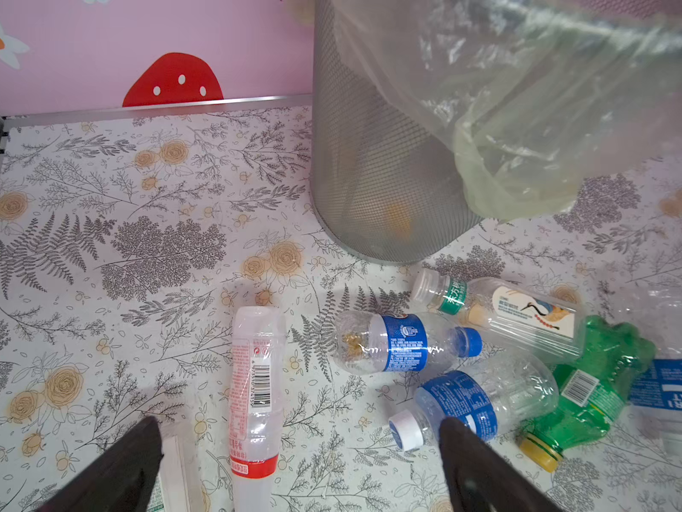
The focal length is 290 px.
- the point at column 362, row 112 depth estimate: 20.4cm
- the point at column 410, row 141 depth estimate: 19.8cm
- the point at column 83, row 180 depth estimate: 35.2cm
- the point at column 260, row 431 depth estimate: 24.9cm
- the point at column 131, row 246 depth estimate: 33.3cm
- the point at column 273, row 344 depth estimate: 27.1cm
- the point at column 31, row 308 distance to camera: 28.7cm
